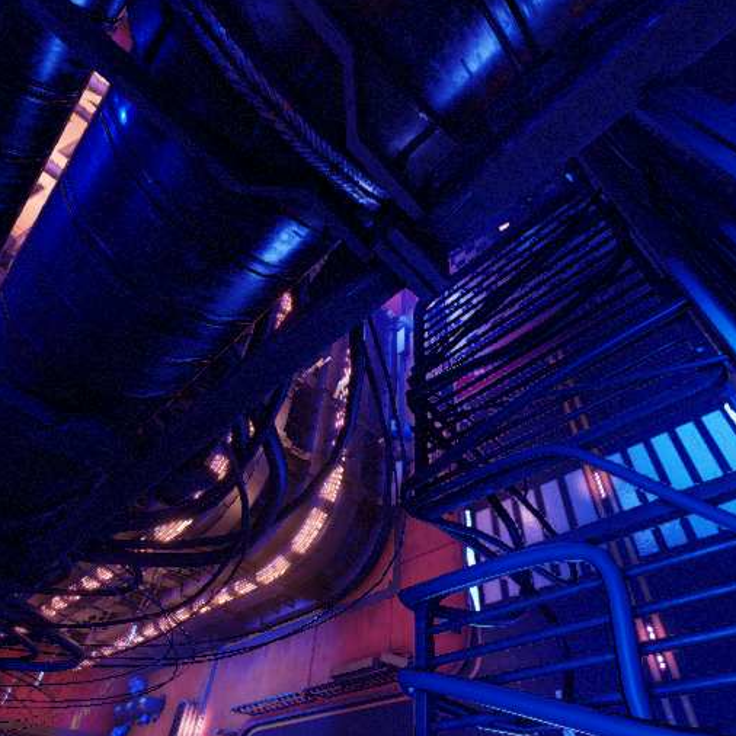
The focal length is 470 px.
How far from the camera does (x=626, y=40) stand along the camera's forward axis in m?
1.52

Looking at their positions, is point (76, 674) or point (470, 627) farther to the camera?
point (76, 674)

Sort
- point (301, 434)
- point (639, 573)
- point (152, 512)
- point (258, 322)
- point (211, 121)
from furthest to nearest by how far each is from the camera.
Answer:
1. point (301, 434)
2. point (152, 512)
3. point (258, 322)
4. point (639, 573)
5. point (211, 121)

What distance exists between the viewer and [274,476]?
5.02 metres

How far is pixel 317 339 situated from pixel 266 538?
62.5ft

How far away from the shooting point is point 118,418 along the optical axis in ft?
11.5

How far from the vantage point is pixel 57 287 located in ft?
9.00

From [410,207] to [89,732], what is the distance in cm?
3980

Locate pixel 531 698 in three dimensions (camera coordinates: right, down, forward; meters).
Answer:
(0.75, 1.51, 2.02)

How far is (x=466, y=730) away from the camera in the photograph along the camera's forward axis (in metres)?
14.4

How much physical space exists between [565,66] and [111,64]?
2404 millimetres

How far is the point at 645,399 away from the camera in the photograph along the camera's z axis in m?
16.7

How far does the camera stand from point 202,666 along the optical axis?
89.8 ft

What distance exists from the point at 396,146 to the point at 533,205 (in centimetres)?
377

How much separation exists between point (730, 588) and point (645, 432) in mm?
16394

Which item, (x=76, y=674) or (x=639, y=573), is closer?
(x=639, y=573)

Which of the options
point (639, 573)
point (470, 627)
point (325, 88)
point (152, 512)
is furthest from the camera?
point (470, 627)

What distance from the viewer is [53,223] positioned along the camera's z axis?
267 centimetres

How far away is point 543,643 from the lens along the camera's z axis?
14218mm

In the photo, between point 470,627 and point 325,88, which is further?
point 470,627

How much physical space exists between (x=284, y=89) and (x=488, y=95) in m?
0.95

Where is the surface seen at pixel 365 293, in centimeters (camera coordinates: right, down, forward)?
(0, -34, 219)

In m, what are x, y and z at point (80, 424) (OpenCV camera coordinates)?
(-1.81, 0.36, 3.04)
